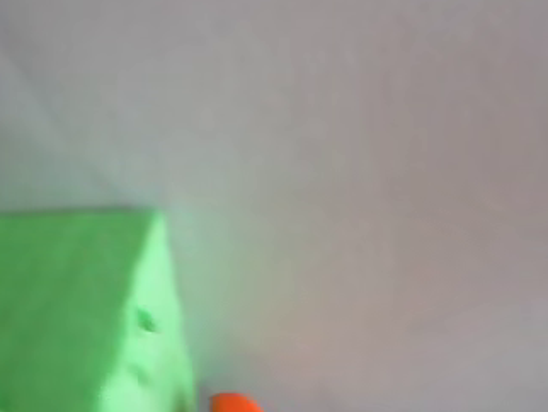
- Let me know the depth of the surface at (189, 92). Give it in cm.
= 11.5
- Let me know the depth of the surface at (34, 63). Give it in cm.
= 11.2
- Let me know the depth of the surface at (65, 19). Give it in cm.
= 10.6
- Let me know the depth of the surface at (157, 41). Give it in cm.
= 10.9
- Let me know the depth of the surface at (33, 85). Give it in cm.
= 11.5
